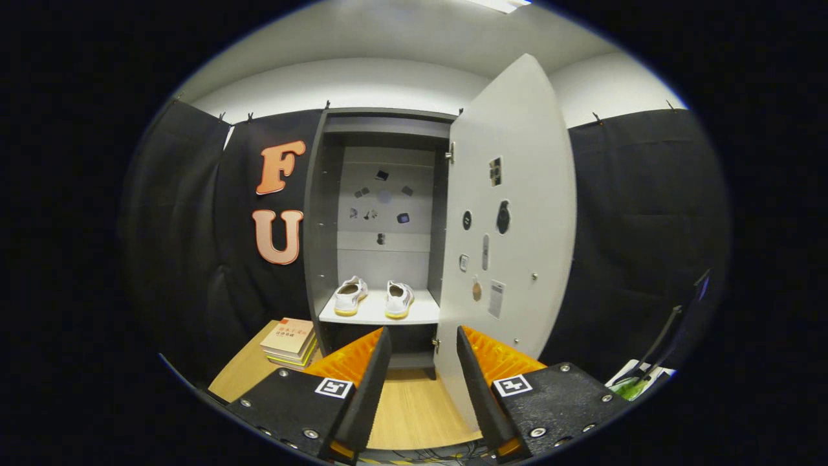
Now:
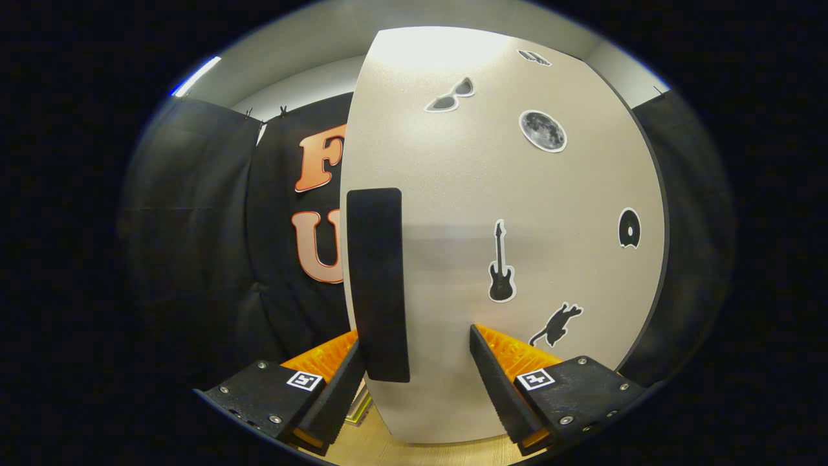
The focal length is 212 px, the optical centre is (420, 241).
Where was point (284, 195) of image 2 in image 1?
[246, 195]
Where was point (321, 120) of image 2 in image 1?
[280, 133]
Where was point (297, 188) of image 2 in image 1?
[258, 191]
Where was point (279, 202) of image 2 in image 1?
[242, 200]
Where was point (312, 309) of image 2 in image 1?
[266, 288]
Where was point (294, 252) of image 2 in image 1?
[253, 240]
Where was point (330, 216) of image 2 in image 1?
[283, 215]
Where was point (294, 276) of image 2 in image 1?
[251, 259]
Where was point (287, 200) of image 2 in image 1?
[249, 199]
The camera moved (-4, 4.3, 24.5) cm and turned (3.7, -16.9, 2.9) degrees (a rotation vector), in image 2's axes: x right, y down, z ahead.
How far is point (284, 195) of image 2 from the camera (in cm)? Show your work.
In image 1: (246, 195)
Lens distortion: too large to triangulate
Depth ≈ 69.5 cm
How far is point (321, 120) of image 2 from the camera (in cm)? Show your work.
In image 1: (280, 133)
Lens distortion: too large to triangulate
Depth ≈ 67.1 cm
